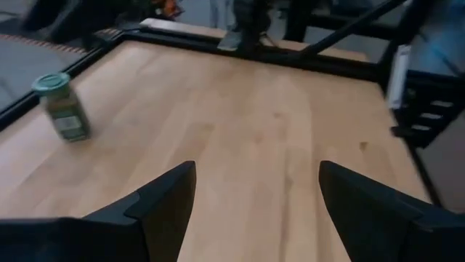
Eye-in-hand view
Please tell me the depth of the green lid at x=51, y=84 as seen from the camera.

approximately 13.2 in

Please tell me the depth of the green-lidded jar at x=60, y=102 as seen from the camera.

approximately 13.7 in

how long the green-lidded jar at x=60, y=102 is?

approximately 4.4 in

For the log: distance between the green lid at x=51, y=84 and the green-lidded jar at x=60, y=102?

approximately 1.1 in

